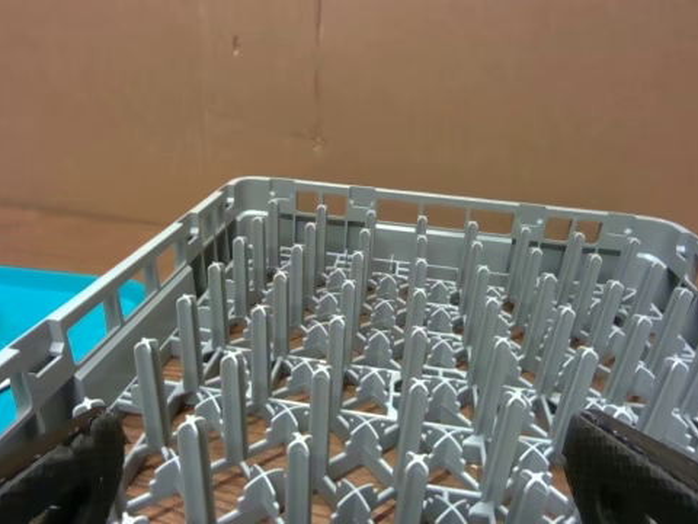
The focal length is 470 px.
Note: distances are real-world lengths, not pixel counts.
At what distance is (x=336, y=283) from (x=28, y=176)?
0.516m

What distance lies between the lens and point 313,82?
555 millimetres

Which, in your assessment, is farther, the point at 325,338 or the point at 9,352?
the point at 325,338

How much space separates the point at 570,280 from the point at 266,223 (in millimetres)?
311

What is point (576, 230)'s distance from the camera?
0.491 meters

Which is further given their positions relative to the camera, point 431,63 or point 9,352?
point 431,63

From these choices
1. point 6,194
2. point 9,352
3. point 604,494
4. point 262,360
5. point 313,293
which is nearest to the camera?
point 604,494

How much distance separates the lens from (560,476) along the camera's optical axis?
0.308m

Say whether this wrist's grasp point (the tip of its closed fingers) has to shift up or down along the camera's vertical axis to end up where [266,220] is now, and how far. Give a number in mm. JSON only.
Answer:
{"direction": "up", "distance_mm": 80}

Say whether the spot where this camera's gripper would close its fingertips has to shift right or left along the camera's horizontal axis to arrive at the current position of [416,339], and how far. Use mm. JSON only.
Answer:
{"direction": "right", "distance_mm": 52}

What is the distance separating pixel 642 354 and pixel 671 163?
292 mm

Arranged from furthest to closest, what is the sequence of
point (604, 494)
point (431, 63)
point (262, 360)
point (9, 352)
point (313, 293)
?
1. point (431, 63)
2. point (313, 293)
3. point (262, 360)
4. point (9, 352)
5. point (604, 494)

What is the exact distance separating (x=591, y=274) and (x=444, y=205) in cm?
15.5

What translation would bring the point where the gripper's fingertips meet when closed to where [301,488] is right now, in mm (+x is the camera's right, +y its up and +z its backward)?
(-22, -78, -139)

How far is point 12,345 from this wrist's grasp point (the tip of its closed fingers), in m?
0.217

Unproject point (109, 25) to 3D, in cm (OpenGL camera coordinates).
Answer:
(-29.3, 29.0, -56.8)

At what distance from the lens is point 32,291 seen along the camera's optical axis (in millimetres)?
471

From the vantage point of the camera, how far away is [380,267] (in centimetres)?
49.6

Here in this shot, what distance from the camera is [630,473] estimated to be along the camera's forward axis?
7.5 cm

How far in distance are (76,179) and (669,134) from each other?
75.4cm

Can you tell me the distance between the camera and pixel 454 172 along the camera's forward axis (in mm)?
570

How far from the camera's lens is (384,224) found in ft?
1.647

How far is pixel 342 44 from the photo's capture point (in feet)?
1.750

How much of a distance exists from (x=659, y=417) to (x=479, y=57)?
15.39 inches

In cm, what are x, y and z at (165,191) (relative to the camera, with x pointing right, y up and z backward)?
(-25.3, 9.7, -64.5)

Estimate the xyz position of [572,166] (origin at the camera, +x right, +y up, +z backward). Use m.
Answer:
(0.258, 0.110, -0.545)

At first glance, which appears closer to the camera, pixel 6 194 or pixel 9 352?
pixel 9 352
